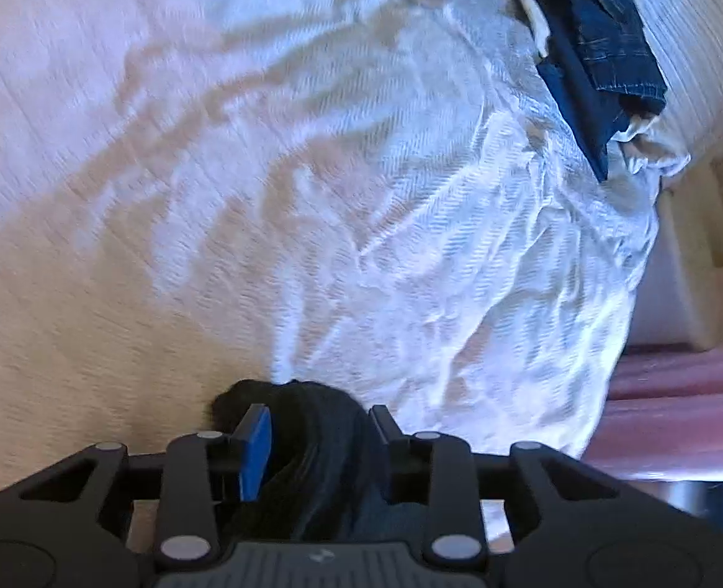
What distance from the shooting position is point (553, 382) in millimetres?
396

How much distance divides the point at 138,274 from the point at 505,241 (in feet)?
0.982

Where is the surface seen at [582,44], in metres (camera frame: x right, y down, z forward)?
(0.323, -0.357, 0.544)

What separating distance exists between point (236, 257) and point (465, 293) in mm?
179

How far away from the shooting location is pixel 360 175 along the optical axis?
0.324 metres

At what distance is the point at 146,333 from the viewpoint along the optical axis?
22.9 centimetres

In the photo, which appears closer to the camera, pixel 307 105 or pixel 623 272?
pixel 307 105

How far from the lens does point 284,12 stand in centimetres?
33.2

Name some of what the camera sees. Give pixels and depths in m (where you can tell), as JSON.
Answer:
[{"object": "bunched black garment", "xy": [314, 459]}, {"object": "pale bedspread", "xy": [19, 217], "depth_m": 0.201}, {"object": "cream cloth", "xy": [647, 149], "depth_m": 0.614}, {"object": "crinkled white sheet", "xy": [424, 205], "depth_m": 0.343}]

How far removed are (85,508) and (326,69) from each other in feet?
1.148

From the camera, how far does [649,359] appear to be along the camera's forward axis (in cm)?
98.8

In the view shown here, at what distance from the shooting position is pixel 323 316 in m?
0.282

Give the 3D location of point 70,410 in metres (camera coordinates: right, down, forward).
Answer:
(-0.147, 0.059, 0.198)

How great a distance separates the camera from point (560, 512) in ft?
0.218

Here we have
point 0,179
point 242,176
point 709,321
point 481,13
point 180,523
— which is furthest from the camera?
point 709,321

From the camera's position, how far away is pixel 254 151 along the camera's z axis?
0.964 ft

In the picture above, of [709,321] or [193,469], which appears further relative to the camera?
[709,321]

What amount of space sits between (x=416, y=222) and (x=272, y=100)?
0.137 meters
